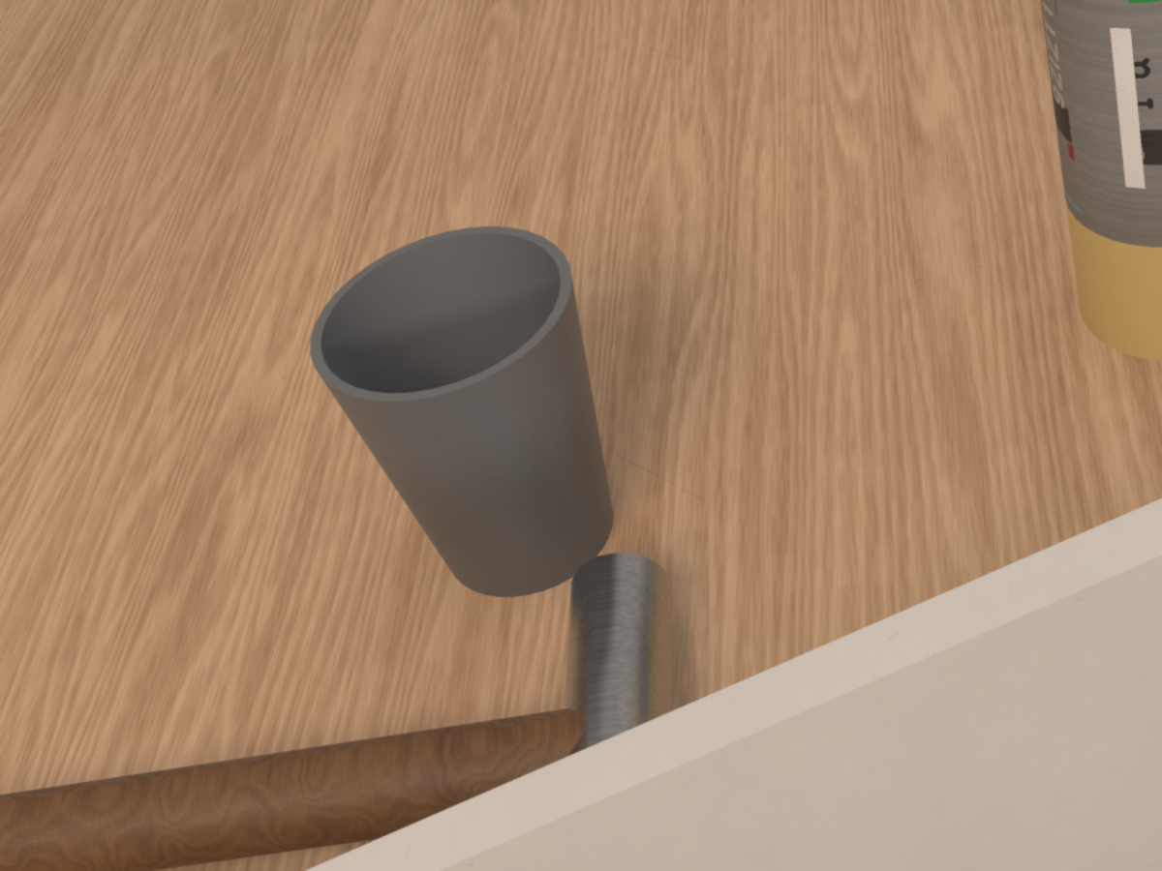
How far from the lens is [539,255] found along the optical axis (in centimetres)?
49.9

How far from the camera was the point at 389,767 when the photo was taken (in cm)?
45.2

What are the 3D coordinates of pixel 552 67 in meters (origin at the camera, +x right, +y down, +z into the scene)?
(-0.011, -0.145, 0.739)

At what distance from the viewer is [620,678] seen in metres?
0.45

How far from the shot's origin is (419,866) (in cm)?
30.4

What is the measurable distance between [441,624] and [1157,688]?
236mm

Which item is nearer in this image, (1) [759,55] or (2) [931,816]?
(2) [931,816]

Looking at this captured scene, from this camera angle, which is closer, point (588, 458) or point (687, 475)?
point (588, 458)

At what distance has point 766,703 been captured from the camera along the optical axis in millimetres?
310

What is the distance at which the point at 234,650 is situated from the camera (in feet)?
1.76

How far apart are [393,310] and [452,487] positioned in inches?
2.36

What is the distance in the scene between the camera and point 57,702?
53.9 centimetres

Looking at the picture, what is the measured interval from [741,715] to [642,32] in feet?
1.56

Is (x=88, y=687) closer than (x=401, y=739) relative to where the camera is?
No

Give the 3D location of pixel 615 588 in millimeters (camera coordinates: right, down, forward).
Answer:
(9, 39, 474)

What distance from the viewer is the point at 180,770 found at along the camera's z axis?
1.546ft

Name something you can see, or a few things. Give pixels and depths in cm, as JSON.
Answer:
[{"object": "cup", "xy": [490, 431], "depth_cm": 47.2}]

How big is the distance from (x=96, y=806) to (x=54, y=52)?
0.51m
